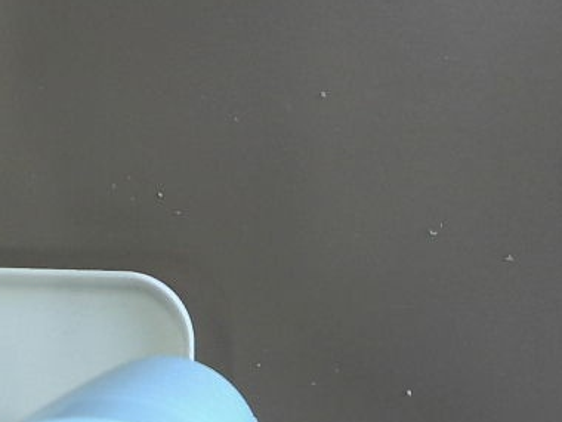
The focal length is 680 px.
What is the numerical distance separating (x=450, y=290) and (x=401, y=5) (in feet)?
0.453

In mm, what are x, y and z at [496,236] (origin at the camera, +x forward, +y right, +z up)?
(332, 100, -11)

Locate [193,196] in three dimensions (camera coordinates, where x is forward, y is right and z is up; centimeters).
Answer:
(34.2, -4.4, 0.7)

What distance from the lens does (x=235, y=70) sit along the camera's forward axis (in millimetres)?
338

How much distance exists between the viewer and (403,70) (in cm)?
33.2

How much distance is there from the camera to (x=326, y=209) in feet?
1.108

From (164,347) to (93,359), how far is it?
0.039 metres

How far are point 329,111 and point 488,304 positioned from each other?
0.384 ft

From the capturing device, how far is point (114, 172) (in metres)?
0.345

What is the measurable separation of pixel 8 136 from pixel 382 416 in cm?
23.6

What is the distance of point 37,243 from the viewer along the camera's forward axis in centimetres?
35.0

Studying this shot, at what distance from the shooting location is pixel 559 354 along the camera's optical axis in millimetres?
332

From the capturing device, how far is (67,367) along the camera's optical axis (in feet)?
1.145

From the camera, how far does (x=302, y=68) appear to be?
33.6cm

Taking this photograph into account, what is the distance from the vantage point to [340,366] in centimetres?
34.0

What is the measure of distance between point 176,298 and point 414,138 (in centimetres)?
13.8

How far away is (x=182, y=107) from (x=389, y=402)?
175mm

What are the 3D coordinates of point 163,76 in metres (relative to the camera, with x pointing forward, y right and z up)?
(0.341, -0.060, 0.069)
